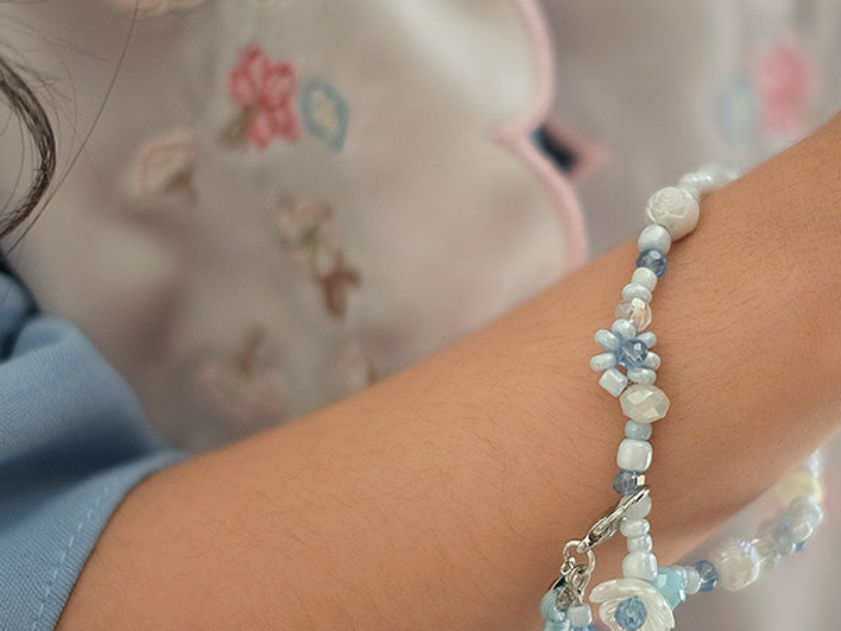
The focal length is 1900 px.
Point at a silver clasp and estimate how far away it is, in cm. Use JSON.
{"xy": [586, 549], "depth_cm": 23.0}
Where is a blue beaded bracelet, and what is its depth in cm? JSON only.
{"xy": [642, 574], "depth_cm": 22.5}
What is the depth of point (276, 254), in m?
0.28
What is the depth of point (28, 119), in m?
0.25
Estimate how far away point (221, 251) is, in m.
0.27
